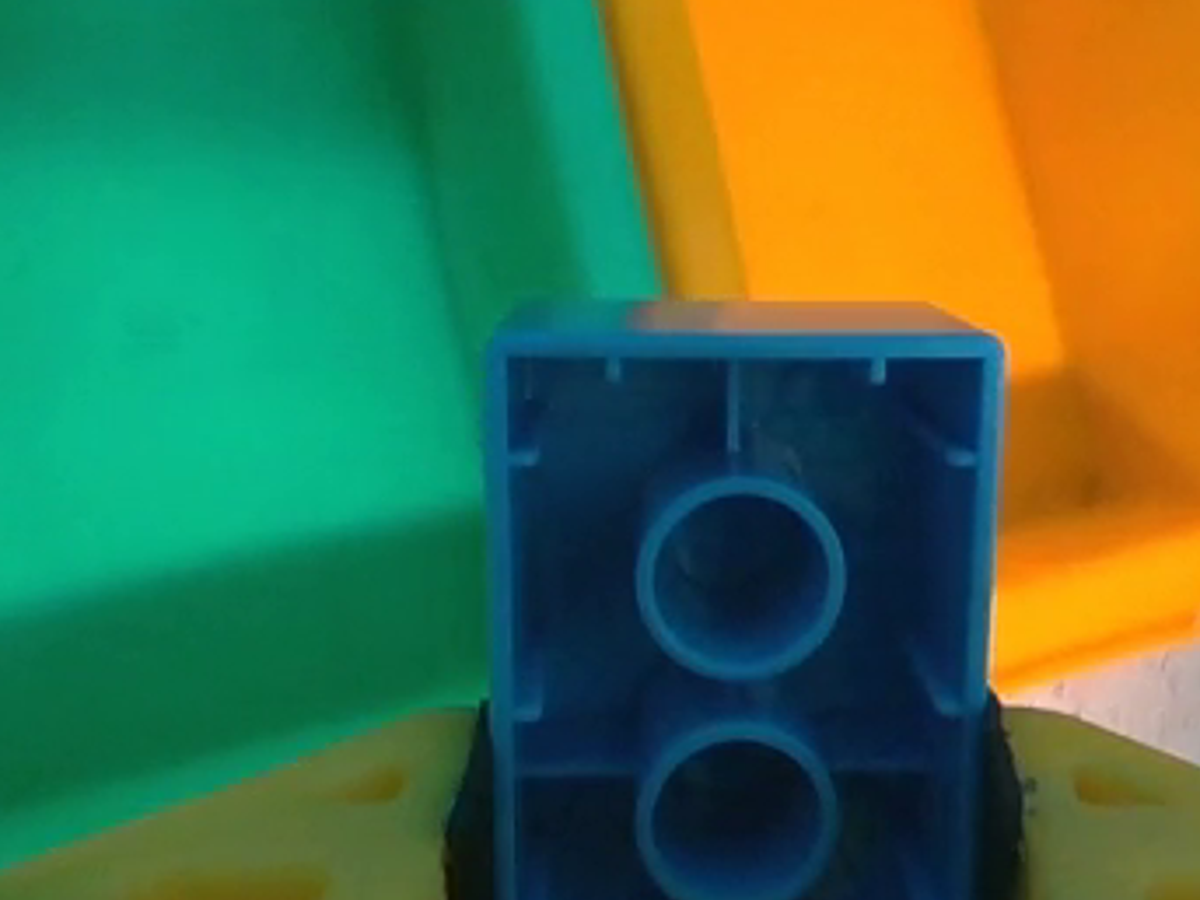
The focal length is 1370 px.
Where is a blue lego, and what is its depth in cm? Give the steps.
Pixel: (743, 495)
Edges: (491, 716), (981, 716)
Size in pixels = 981 - 491 = 490 px
Real size ≈ 3.0 cm
Depth = focal length * real size / size in pixels = 1370 * 3.0 / 490 = 8.4 cm
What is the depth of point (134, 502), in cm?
21.7
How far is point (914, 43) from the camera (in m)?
0.28
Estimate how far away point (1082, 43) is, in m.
0.26
